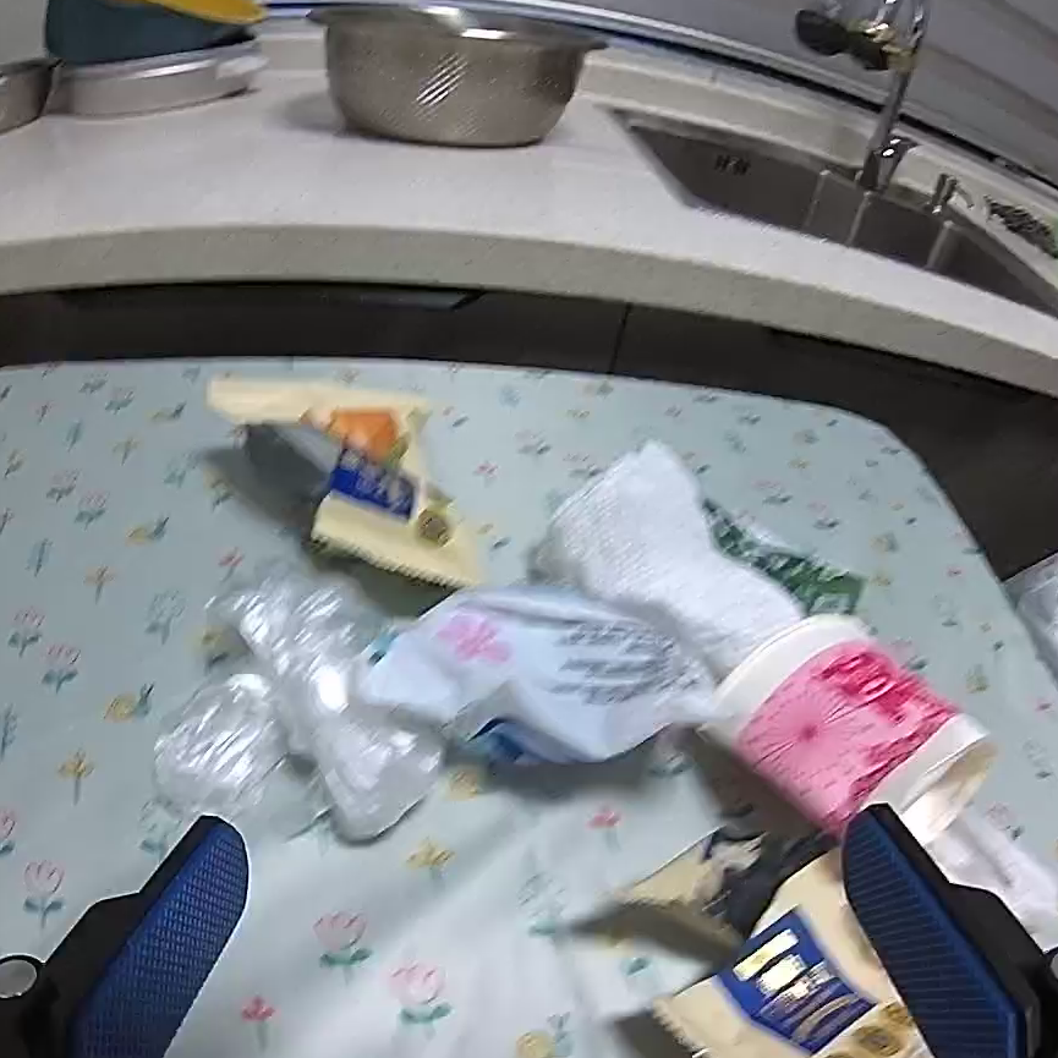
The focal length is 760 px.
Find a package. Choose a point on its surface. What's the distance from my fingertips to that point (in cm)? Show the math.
Where the fingertips would meet: pixel (536, 794), depth ≈ 13.1 cm
Package: pixel (525, 672), depth ≈ 23.8 cm
Ahead = object depth - fingertip depth = 23.8 - 13.1 = 10.7 cm
Right of the fingertips ≈ -0.4 cm
Down from the fingertips ≈ -1.1 cm
Straight-line distance = √(ahead² + right² + down²) = √(10.7² + (-0.4)² + (-1.1)²) = 10.8 cm
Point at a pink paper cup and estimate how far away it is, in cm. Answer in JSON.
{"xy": [844, 728], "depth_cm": 23.4}
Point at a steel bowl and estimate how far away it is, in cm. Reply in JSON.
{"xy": [444, 76], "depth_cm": 50.1}
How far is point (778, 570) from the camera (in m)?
0.320
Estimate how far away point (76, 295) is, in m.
0.411
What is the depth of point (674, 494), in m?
0.315
